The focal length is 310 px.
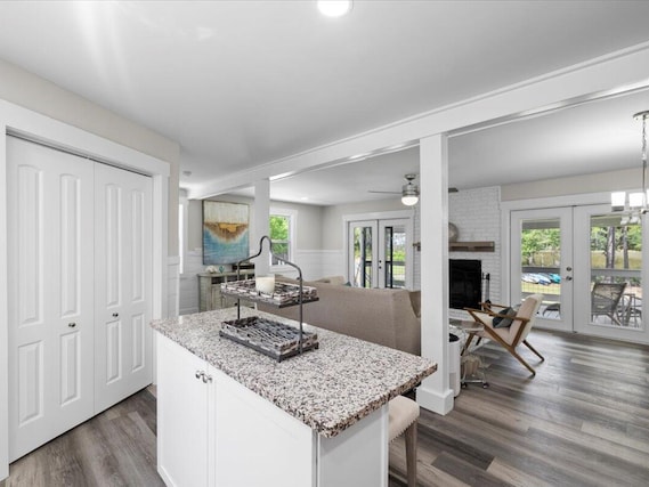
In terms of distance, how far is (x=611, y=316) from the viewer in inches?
174

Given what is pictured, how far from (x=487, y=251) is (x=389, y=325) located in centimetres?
357

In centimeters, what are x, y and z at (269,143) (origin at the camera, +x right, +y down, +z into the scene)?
(-58, -107, 327)

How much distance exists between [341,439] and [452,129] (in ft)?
7.48

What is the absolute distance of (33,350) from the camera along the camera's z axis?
6.66ft

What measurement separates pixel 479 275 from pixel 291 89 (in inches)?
190

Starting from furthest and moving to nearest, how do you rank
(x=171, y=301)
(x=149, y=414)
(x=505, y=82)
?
(x=171, y=301)
(x=149, y=414)
(x=505, y=82)

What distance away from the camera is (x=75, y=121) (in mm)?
2253

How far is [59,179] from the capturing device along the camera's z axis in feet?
7.14

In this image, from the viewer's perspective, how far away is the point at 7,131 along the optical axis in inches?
74.8

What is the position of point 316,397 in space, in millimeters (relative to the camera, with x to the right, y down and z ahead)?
(-23, 463, 924)

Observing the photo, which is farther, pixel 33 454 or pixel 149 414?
pixel 149 414

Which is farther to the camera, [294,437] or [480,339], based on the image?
[480,339]

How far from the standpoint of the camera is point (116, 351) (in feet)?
8.54

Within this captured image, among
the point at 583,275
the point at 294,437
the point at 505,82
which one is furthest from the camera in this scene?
the point at 583,275

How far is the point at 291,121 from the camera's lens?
8.91ft

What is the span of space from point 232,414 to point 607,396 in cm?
331

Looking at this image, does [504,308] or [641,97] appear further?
[504,308]

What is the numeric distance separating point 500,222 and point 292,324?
494 cm

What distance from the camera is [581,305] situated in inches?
182

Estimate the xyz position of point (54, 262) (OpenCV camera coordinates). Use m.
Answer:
(-1.87, 0.13, 2.15)

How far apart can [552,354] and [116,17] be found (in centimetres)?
510

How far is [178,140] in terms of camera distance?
3179 millimetres
